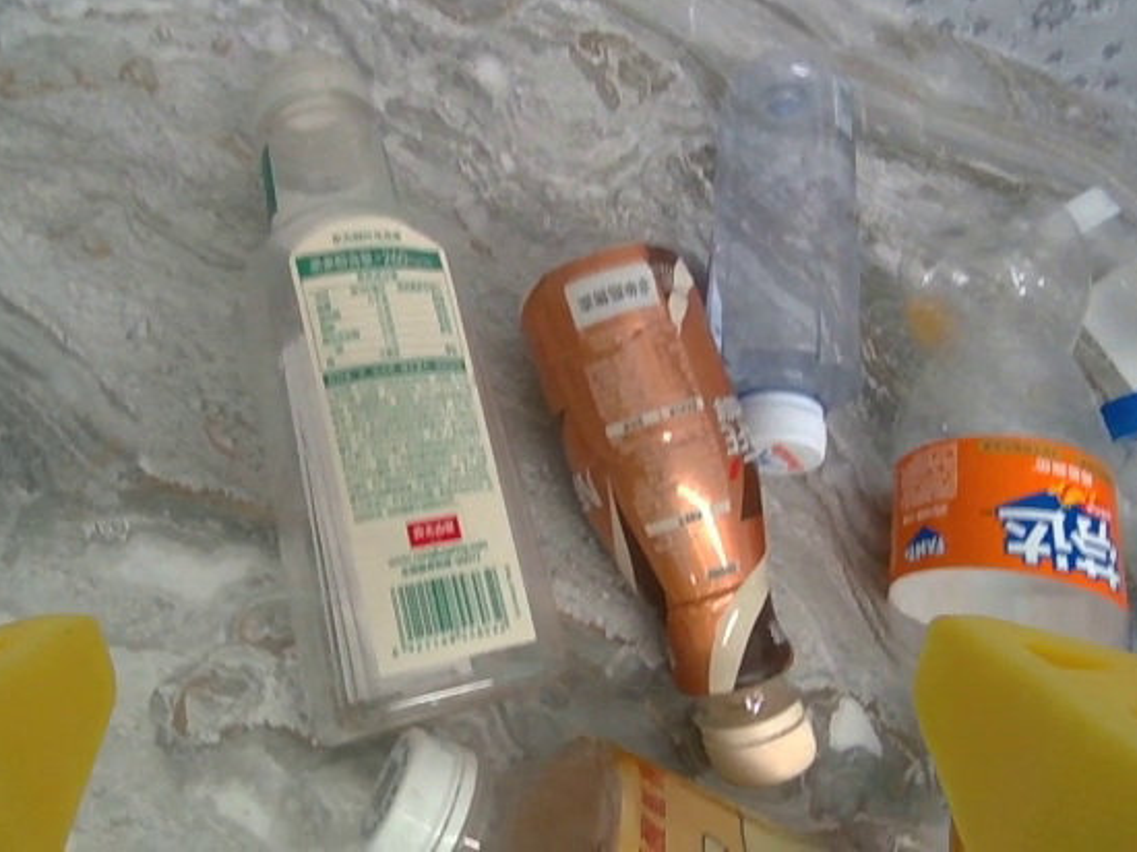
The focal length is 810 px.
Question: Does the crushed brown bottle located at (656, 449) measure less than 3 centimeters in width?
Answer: No.

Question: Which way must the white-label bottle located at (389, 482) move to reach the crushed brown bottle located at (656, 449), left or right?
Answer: right

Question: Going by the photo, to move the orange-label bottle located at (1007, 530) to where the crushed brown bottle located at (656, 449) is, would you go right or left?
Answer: left

